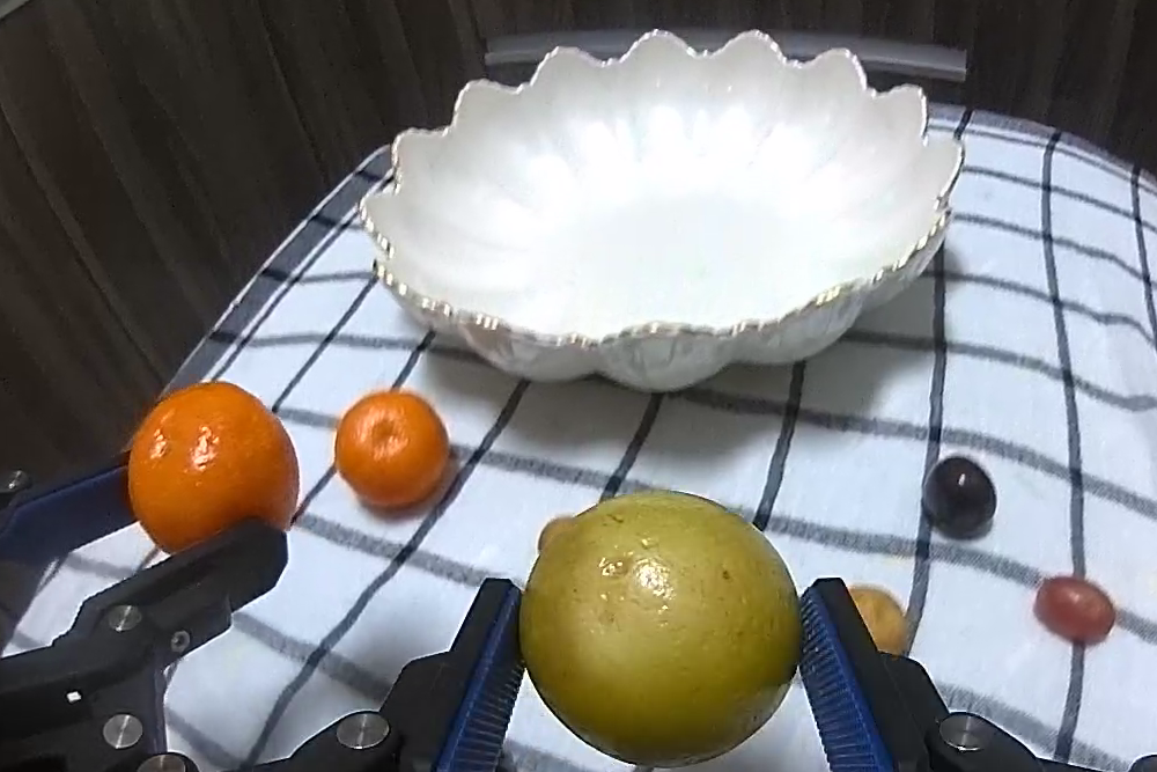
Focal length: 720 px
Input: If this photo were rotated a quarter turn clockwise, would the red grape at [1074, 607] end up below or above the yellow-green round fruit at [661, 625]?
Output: below
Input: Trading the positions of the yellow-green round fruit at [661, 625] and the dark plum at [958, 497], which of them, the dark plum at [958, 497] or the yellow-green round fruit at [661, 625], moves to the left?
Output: the dark plum
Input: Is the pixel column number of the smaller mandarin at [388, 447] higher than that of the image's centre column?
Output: no
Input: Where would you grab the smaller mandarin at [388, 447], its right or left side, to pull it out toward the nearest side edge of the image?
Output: left
